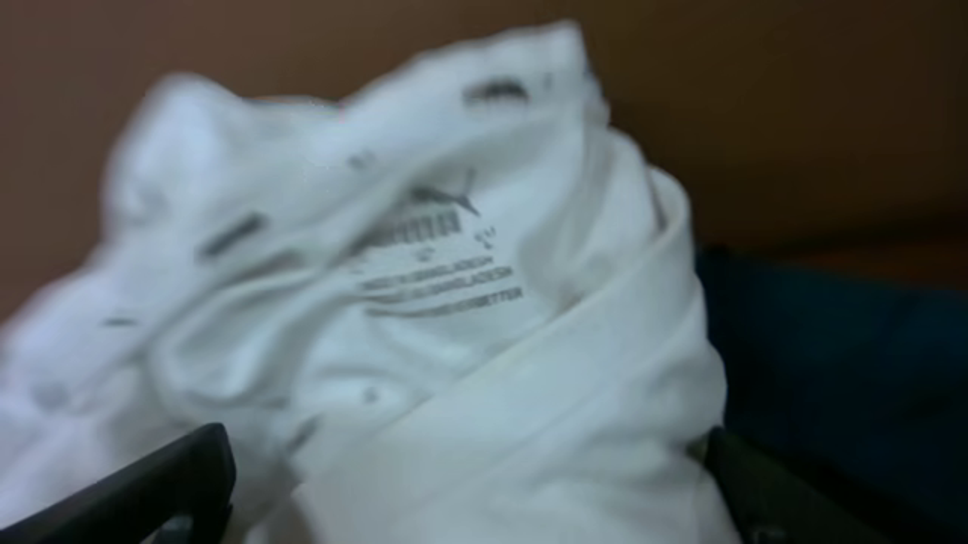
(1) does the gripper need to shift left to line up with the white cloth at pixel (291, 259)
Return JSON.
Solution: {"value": true}
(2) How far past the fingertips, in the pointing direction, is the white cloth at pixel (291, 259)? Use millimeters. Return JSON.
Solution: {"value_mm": 22}
